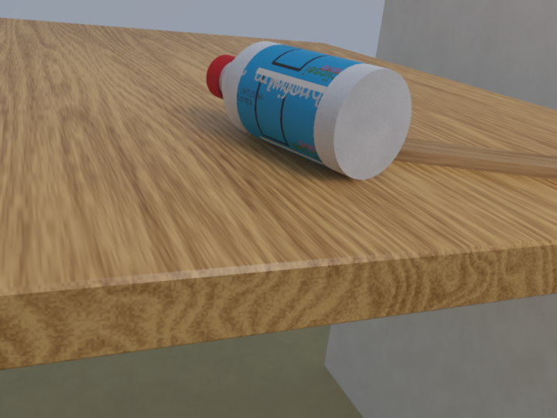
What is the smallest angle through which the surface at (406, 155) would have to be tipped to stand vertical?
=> About 0°
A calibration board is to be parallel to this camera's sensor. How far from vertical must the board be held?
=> About 21°
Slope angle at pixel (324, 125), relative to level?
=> About 89°
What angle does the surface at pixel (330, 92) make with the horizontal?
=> About 57°
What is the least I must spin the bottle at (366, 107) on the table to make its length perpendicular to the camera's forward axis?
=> About 51°
